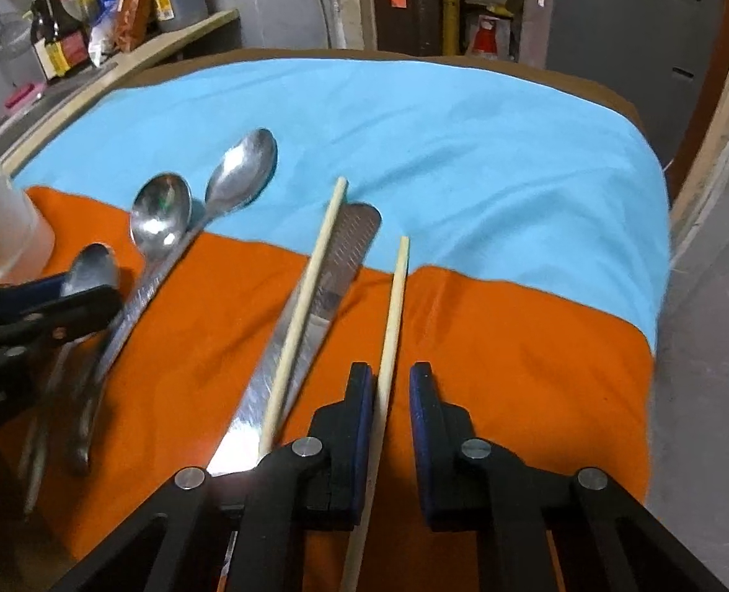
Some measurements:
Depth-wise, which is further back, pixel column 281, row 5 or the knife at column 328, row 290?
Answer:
pixel column 281, row 5
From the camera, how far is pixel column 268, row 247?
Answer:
about 16.7 cm
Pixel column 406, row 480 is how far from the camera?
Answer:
about 10.8 cm
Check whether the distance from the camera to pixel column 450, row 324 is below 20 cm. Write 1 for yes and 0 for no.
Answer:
1
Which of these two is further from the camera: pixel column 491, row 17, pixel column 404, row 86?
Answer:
pixel column 491, row 17
